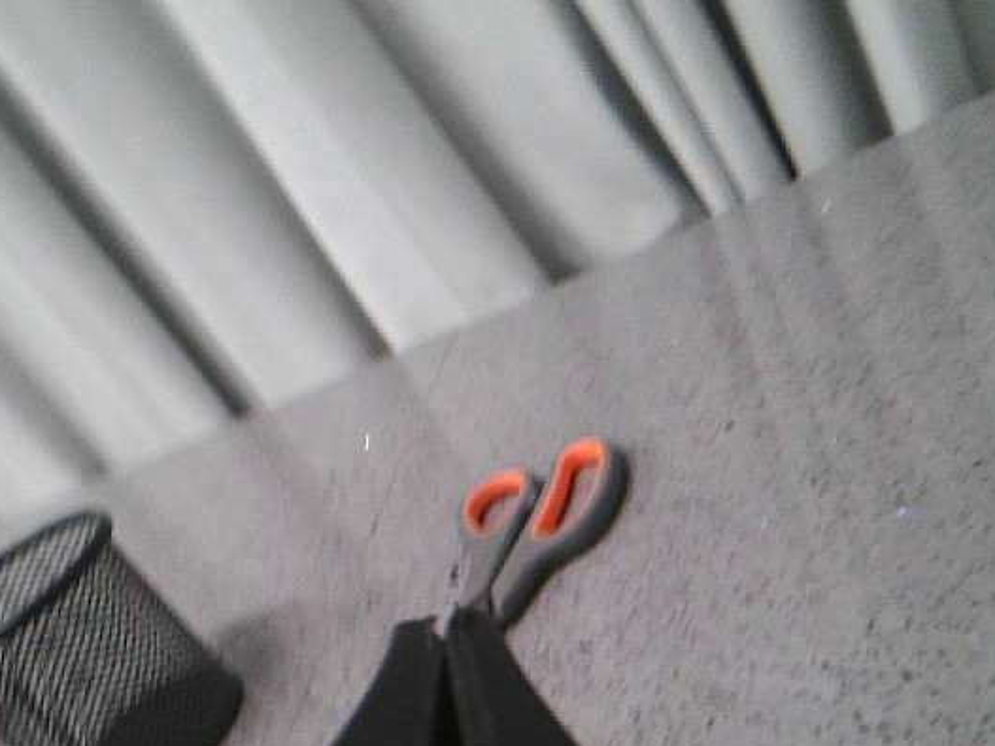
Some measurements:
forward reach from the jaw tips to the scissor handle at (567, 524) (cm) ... 23.8
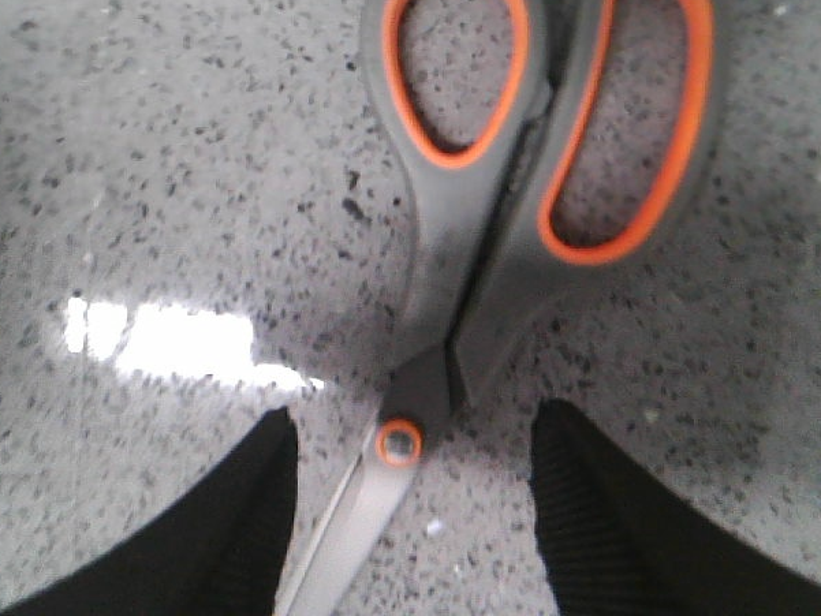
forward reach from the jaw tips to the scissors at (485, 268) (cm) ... 3.8
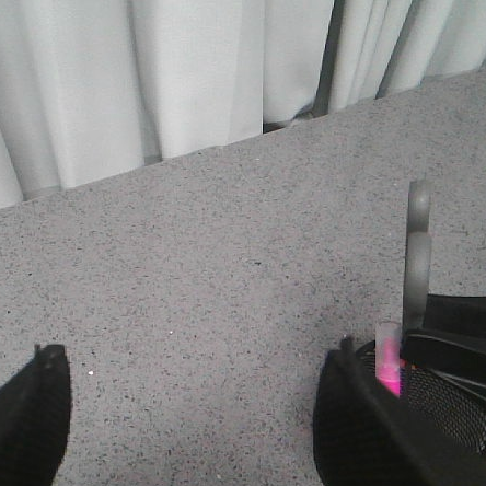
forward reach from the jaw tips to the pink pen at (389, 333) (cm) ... 13.2
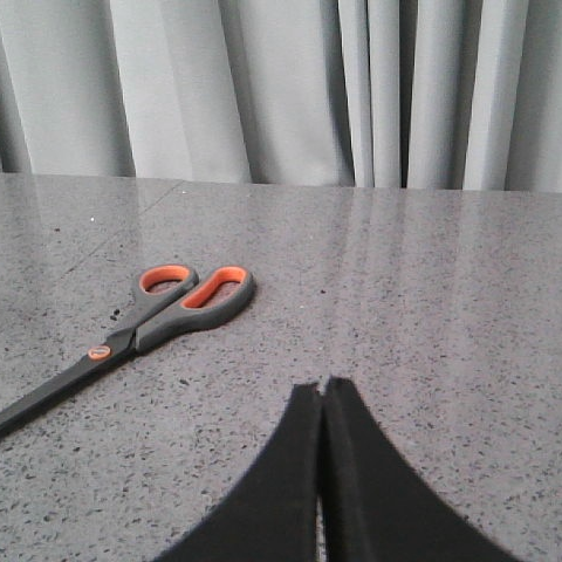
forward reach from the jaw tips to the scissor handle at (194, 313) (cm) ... 19.9
